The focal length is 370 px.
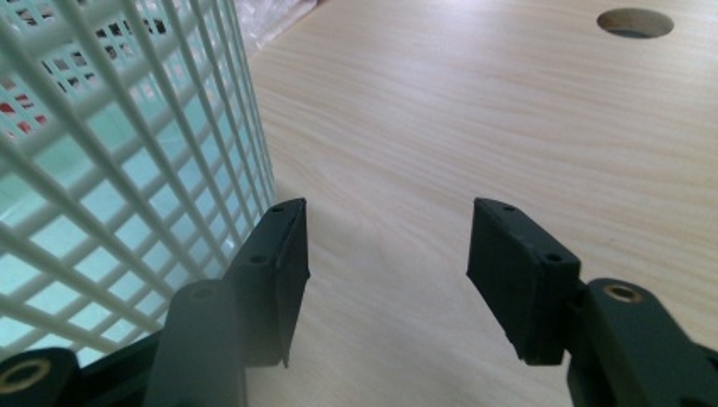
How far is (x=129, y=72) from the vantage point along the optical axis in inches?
2.66

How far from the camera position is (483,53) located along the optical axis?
10.83 inches

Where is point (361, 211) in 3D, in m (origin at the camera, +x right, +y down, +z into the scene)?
(0.002, 0.004, 0.195)

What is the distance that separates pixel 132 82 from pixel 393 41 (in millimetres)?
267

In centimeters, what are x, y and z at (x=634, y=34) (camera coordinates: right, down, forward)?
(21.4, -13.0, 28.3)

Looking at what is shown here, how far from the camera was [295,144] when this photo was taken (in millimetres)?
234

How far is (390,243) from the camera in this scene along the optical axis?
180mm

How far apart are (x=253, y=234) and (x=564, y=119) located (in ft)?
0.69

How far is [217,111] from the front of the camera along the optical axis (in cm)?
9.8

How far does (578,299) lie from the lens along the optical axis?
2.79 inches

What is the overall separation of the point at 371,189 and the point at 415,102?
80mm

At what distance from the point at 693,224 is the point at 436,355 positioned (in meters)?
0.13

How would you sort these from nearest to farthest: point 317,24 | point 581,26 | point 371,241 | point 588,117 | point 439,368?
point 439,368 < point 371,241 < point 588,117 < point 581,26 < point 317,24

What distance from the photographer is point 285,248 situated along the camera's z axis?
79 millimetres

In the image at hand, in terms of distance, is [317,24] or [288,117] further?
[317,24]

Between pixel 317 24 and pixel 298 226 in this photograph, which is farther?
pixel 317 24

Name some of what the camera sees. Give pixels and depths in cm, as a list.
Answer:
- basket (109, 153): 7.0 cm

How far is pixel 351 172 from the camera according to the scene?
21.3 centimetres
